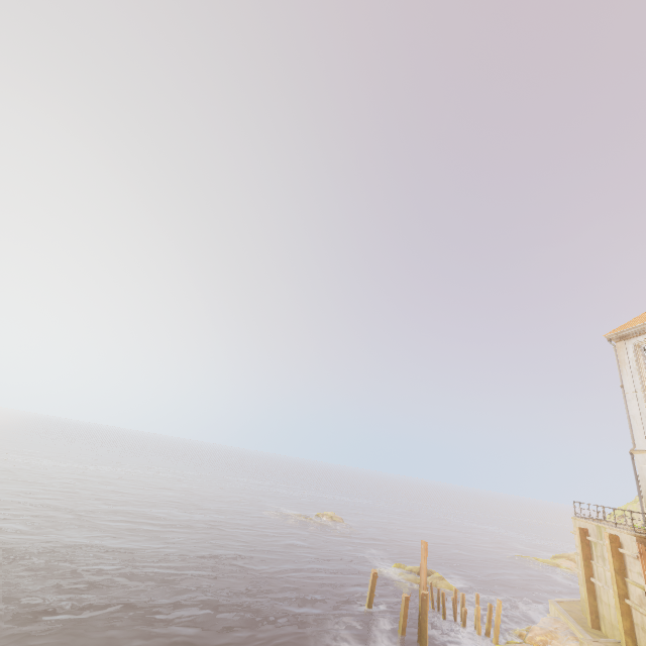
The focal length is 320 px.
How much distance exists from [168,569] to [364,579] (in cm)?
1782

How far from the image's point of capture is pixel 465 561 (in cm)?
4503

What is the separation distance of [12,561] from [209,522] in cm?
2309

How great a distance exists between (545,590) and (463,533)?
36.4m

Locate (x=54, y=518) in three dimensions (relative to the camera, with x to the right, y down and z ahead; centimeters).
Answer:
(-2759, 2003, 3312)

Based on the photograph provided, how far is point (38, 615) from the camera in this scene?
17031 millimetres

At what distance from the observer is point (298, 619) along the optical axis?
69.8 feet

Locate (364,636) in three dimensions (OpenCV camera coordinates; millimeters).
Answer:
(2667, 19952, 20562)

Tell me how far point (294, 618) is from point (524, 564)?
46485 millimetres

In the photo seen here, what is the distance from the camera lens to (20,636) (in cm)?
1523

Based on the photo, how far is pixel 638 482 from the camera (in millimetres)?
21156

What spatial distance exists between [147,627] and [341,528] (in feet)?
126

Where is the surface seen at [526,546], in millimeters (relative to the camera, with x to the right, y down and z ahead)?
(42386, 46593, 67312)

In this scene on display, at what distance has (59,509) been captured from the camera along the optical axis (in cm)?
3659

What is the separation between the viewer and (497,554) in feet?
176

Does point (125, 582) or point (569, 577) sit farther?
point (569, 577)

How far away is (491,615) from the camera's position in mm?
21375

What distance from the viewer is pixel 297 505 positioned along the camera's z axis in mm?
69625

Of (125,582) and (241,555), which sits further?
(241,555)

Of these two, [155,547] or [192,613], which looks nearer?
[192,613]

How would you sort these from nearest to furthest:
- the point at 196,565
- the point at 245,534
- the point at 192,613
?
the point at 192,613 → the point at 196,565 → the point at 245,534

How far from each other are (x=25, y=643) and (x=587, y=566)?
99.6 ft

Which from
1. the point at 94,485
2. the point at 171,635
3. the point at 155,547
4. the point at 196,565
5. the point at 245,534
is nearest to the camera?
the point at 171,635
